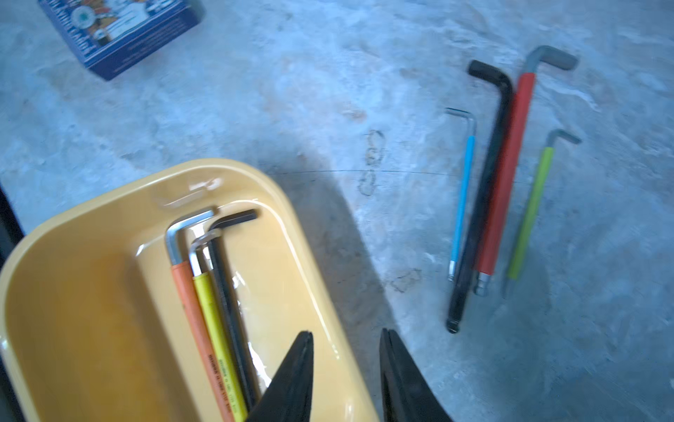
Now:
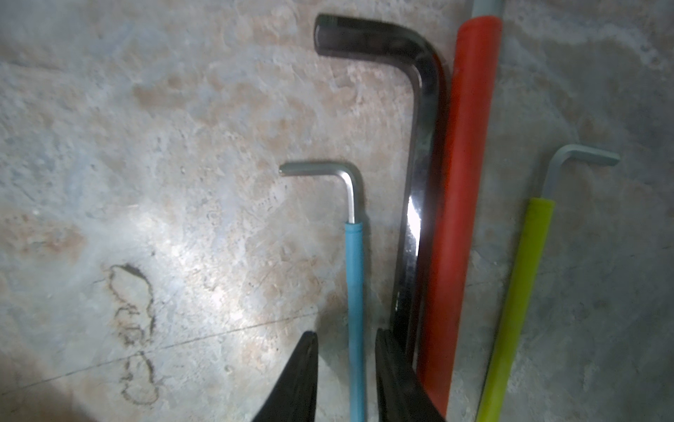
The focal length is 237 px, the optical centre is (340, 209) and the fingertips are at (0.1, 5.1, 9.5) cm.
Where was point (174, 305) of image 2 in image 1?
[391, 153]
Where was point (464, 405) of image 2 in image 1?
[507, 246]
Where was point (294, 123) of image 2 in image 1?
[453, 95]
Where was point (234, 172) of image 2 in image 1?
[427, 107]
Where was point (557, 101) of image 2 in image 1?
[556, 113]
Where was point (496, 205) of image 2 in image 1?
[529, 149]
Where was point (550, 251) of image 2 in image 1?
[551, 177]
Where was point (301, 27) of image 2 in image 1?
[462, 63]
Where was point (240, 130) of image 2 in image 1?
[433, 92]
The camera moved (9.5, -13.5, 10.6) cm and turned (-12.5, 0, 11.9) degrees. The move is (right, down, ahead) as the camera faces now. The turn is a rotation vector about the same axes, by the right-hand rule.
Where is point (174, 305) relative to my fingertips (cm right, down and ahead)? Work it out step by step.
In image 1: (391, 153)
Lens distortion: small
Without the rotation = (391, 153) rotated by (12.5, 0, -11.9) degrees = (376, 84)
Shift in y = 84 - 305 = -221 px
Pixels from centre = 84 - 209 = -125 px
Depth = (focal length * move down - pixels from centre * move ahead) / shift = (237 * (-13.5) - (-125) * 10.6) / (-221) = (-3199.5 - (-1325)) / (-221) = -1874.5 / (-221) = 8.5 cm
Right of the camera ≈ -6.0 cm
Down from the camera ≈ 3.2 cm
From the fingertips = (right, down, depth) - fingertips = (-6.0, 3.2, 8.5) - (0.1, 5.1, 9.5) = (-6.1, -1.9, -1.0) cm
Is that point where the fingertips would close? no
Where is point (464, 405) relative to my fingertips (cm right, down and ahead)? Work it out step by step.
In image 1: (507, 246)
Lens distortion: small
Without the rotation = (507, 246) rotated by (12.5, 0, -11.9) degrees = (507, 159)
Shift in y = 159 - 405 = -246 px
Pixels from centre = 159 - 209 = -50 px
Depth = (focal length * move down - pixels from centre * move ahead) / shift = (237 * (-13.5) - (-50) * 10.6) / (-246) = (-3199.5 - (-530)) / (-246) = -2669.5 / (-246) = 10.9 cm
Right of the camera ≈ 5.7 cm
Down from the camera ≈ 8.4 cm
From the fingertips = (right, down, depth) - fingertips = (5.7, 8.4, 10.9) - (0.1, 5.1, 9.5) = (5.6, 3.3, 1.4) cm
Is that point where the fingertips would close? no
